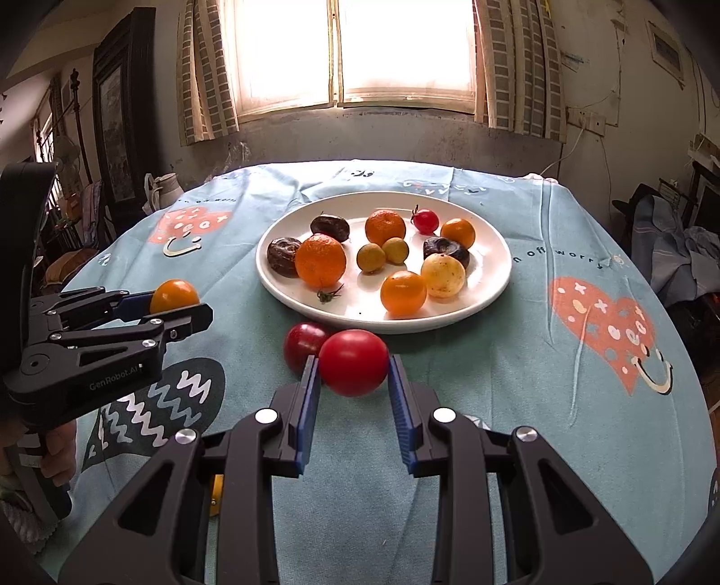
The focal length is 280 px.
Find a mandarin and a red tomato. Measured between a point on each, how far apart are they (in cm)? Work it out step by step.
Mandarin: pixel (321, 261), depth ≈ 23.2 cm
Red tomato: pixel (353, 366), depth ≈ 11.1 cm
Offset across the image ≈ 6.4 cm
Depth offset = 23.2 - 11.1 = 12.1 cm
Distance = sqrt(offset across the image^2 + depth offset^2) = sqrt(6.4^2 + 12.1^2) = 13.7 cm
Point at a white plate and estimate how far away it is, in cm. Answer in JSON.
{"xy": [358, 307], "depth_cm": 23.3}
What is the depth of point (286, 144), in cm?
107.8
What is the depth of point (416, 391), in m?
0.090
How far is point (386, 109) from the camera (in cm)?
89.9
